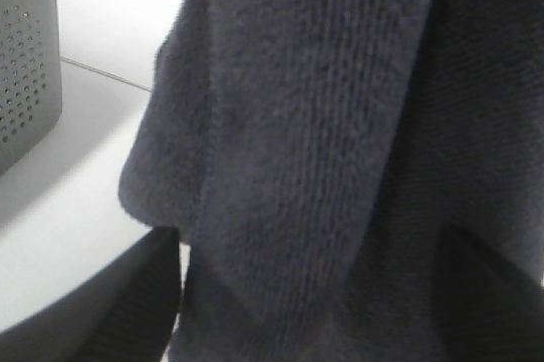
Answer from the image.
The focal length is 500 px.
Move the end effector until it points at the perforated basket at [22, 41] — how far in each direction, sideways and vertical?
left 20.7 cm, then up 0.0 cm
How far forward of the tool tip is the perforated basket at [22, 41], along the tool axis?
28.2 cm
